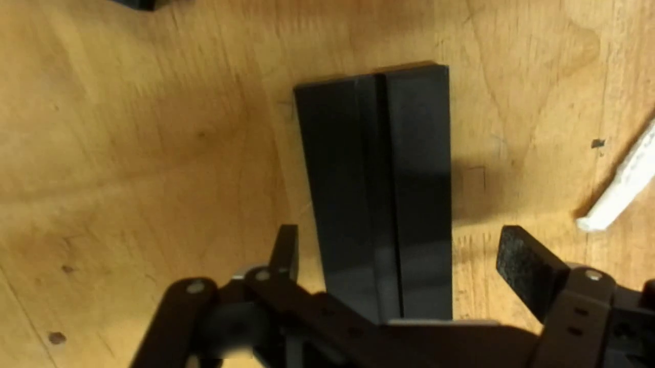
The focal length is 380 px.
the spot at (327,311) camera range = 9 cm
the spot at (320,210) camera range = 18 cm
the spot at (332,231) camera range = 18 cm
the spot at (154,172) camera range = 18 cm
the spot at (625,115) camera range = 18 cm
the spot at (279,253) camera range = 13 cm
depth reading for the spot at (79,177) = 18 cm
